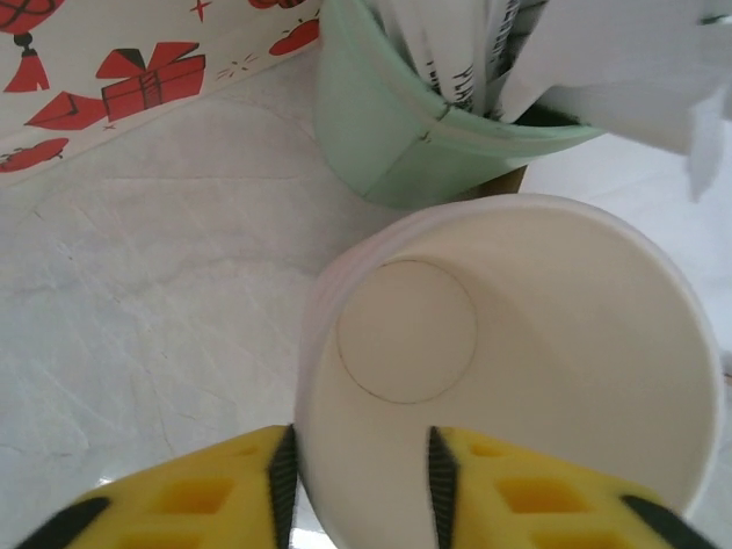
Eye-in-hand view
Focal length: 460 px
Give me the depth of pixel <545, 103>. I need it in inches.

Pixel <545, 103> sits about 4.2 in away.

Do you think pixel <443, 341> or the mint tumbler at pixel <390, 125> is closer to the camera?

The nearer one is the mint tumbler at pixel <390, 125>.

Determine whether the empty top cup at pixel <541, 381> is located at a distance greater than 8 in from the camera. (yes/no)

no

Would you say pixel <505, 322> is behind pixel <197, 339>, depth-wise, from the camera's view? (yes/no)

no

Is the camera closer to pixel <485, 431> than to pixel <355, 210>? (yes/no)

yes

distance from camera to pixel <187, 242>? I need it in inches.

That's 9.7 in.

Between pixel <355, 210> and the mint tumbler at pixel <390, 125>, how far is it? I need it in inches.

approx 5.0 in

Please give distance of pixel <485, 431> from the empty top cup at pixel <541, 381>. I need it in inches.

About 1.0 in apart.

